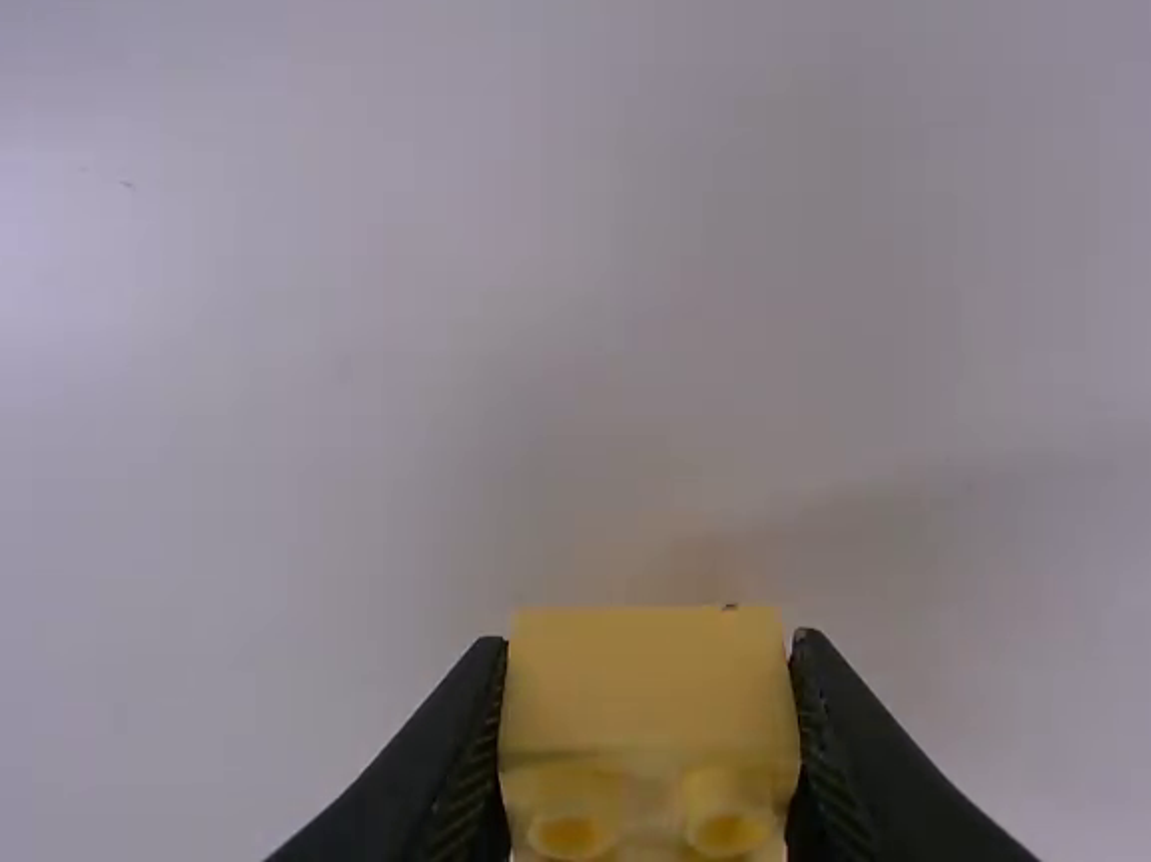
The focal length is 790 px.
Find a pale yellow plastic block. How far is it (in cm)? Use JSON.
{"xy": [649, 721], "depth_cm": 8.0}
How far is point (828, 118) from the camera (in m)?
0.10
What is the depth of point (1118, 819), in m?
0.12
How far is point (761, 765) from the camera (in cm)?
7.8
